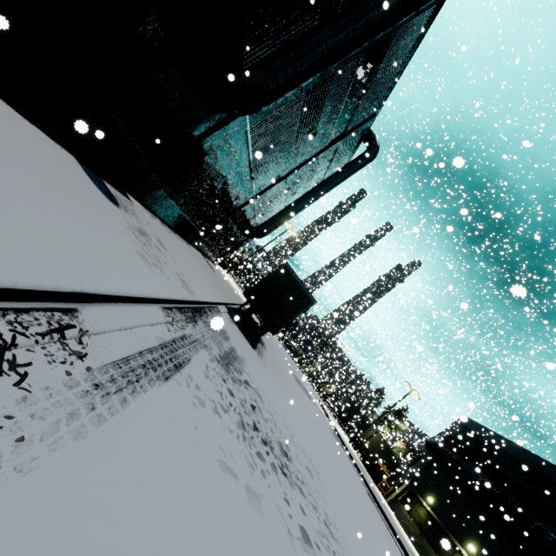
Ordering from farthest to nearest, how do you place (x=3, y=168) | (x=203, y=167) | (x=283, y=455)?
1. (x=203, y=167)
2. (x=283, y=455)
3. (x=3, y=168)

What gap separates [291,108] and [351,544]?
1452 centimetres

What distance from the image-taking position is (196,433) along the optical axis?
3707mm

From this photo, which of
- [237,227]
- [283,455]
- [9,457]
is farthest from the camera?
[237,227]

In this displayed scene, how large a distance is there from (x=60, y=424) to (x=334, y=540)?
658cm

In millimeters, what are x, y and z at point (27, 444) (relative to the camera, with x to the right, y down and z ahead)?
(-1596, 1060, 1771)

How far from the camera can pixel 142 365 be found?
11.8 ft

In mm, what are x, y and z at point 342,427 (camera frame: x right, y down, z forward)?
(11975, 27728, 51438)

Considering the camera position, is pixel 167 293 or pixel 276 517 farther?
pixel 167 293

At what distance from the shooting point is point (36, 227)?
294cm

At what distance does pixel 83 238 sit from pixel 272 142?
1117 centimetres

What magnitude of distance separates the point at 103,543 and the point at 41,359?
1406 mm

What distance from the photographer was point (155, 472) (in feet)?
8.45

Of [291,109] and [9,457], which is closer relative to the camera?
[9,457]

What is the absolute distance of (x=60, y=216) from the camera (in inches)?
142

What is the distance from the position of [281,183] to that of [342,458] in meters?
18.3

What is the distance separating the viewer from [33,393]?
79.7 inches

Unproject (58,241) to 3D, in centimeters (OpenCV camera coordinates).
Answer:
(-249, -41, 315)

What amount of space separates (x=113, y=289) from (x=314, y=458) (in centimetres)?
932

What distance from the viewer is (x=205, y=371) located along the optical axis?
5.59 m

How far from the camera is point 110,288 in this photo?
137 inches

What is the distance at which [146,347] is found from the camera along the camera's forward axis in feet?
13.1

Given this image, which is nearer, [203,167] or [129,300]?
[129,300]
